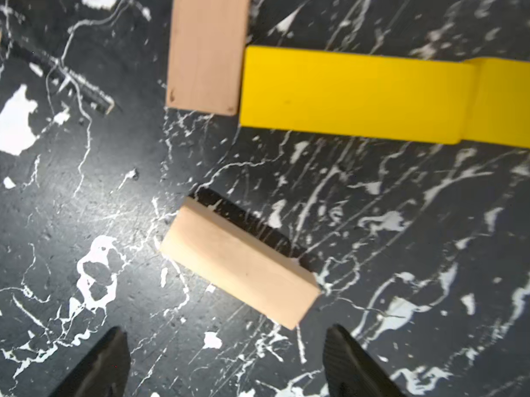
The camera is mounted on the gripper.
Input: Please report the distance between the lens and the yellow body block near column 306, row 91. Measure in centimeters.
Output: about 11.6 centimeters
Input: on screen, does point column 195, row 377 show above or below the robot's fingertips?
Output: below
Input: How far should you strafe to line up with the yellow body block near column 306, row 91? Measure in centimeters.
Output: 3.1 centimeters right
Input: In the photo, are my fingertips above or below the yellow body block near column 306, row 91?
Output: below
